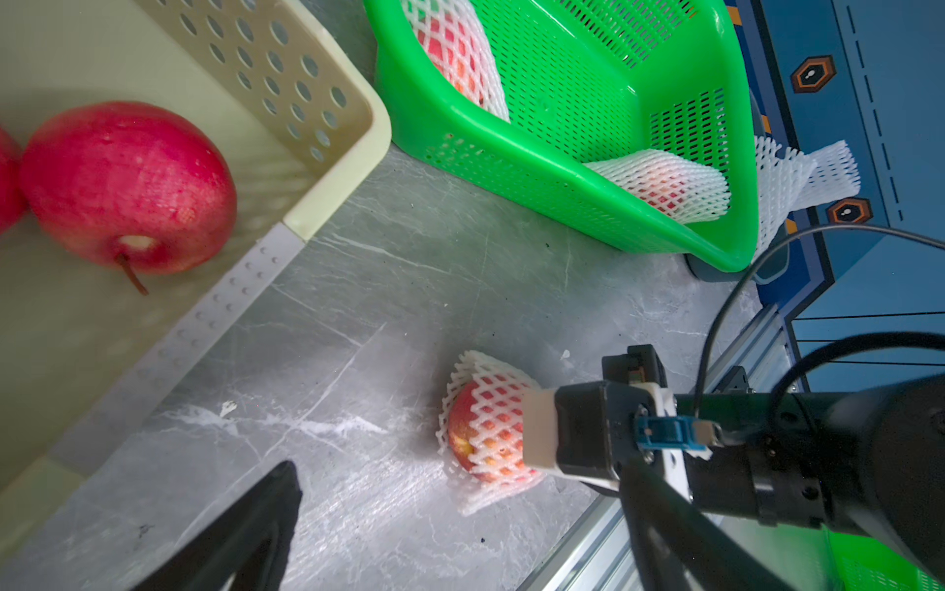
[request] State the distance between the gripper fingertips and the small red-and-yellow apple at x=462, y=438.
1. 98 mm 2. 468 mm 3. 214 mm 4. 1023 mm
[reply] 1. 98 mm
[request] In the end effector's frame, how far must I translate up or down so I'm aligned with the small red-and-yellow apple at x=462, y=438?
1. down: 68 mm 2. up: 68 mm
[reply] 1. down: 68 mm
